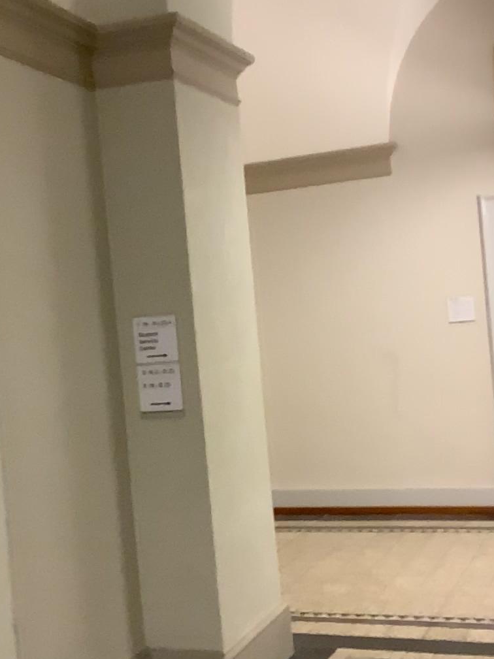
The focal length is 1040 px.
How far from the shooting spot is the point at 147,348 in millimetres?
4460

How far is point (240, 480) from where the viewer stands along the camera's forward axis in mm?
4864

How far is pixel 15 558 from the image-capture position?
3.71 meters

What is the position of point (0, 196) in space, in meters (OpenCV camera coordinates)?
(-0.92, -0.50, 3.86)

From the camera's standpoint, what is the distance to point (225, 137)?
487 centimetres

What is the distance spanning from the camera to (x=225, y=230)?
16.2ft

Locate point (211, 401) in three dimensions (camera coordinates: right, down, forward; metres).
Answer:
(-0.16, 0.33, 4.69)

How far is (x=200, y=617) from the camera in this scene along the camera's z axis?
4548mm

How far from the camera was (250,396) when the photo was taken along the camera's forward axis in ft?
16.3

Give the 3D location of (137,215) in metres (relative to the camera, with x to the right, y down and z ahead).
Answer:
(-0.47, -0.49, 4.47)

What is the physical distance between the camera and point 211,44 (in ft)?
15.3

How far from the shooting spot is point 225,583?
4632mm
